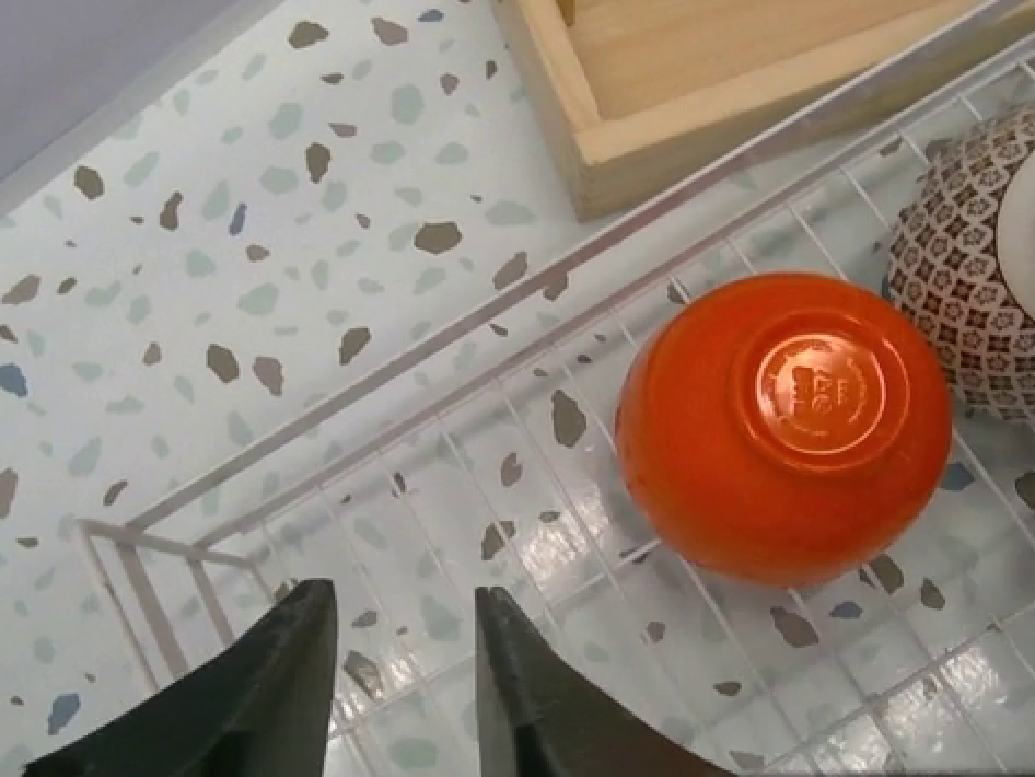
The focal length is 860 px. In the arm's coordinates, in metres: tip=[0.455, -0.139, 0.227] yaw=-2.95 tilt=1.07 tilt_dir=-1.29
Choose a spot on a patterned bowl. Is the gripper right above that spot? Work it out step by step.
Patterned bowl: at (957, 261)
Going straight down, the gripper lands at: (502, 635)
Offset right in the image ~ 0.155 m
Offset up in the image ~ 0.115 m
Image right, in the arm's axes = (cos(yaw), sin(yaw)) = (cos(-2.95), sin(-2.95)) = (-0.982, -0.190)
Image up, in the arm's axes = (-sin(yaw), cos(yaw)) = (0.190, -0.982)
Move = offset right * image right + offset up * image up = 0.155 * (-0.982, -0.190) + 0.115 * (0.190, -0.982) = (-0.130, -0.142) m
New position = tip + move = (0.455, -0.139) + (-0.130, -0.142) = (0.325, -0.281) m
Distance to move = sqrt((-0.130)**2 + (-0.142)**2) = 0.193 m
Lined up (within 0.02 m)? 0.193 >= 0.02, so no
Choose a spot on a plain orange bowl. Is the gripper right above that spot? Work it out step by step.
Plain orange bowl: at (784, 425)
Going straight down, the gripper lands at: (502, 635)
Offset right in the image ~ 0.092 m
Offset up in the image ~ 0.058 m
Image right, in the arm's axes = (cos(yaw), sin(yaw)) = (cos(-2.95), sin(-2.95)) = (-0.982, -0.190)
Image up, in the arm's axes = (-sin(yaw), cos(yaw)) = (0.190, -0.982)
Move = offset right * image right + offset up * image up = 0.092 * (-0.982, -0.190) + 0.058 * (0.190, -0.982) = (-0.079, -0.074) m
New position = tip + move = (0.455, -0.139) + (-0.079, -0.074) = (0.376, -0.213) m
Distance to move = sqrt((-0.079)**2 + (-0.074)**2) = 0.108 m
Lined up (within 0.02 m)? 0.108 >= 0.02, so no
